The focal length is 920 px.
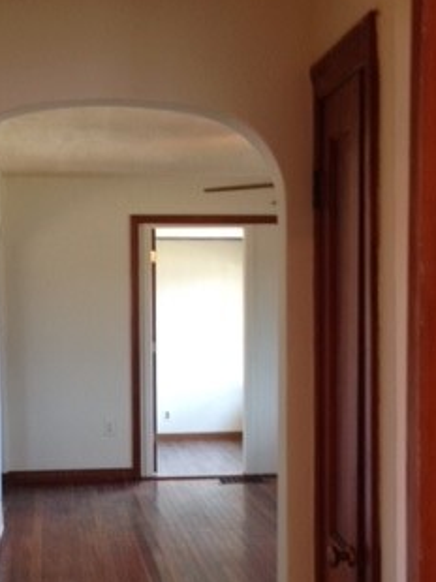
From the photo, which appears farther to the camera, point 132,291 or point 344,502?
point 132,291

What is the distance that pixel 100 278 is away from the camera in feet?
24.3

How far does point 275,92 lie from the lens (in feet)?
8.43

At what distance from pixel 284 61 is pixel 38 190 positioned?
5001 millimetres

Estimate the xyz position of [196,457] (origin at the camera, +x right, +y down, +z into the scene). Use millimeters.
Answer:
(-212, 1631, 8910)

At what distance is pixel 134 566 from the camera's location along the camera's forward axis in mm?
5306

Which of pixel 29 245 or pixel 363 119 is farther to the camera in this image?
pixel 29 245

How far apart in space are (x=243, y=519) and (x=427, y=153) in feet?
18.7

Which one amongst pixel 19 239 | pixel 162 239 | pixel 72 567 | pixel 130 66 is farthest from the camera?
pixel 162 239

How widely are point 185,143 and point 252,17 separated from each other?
10.5 ft

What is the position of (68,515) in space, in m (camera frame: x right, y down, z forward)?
(-1.06, 1.59, 6.40)

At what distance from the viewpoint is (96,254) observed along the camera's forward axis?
291 inches

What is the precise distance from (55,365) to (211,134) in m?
2.75

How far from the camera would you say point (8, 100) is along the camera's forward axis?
2.45 meters

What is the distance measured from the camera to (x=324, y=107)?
2.47 m

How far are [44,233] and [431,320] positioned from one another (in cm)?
653

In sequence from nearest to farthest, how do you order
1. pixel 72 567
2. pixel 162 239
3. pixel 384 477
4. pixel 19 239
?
pixel 384 477, pixel 72 567, pixel 19 239, pixel 162 239

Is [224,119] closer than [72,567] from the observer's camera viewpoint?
Yes

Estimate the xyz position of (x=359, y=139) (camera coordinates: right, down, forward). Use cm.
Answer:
(32, -34, 214)

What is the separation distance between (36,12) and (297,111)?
0.75 meters

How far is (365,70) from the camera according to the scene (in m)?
2.07

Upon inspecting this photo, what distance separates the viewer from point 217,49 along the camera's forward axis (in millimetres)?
2546

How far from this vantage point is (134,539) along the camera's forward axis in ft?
19.2
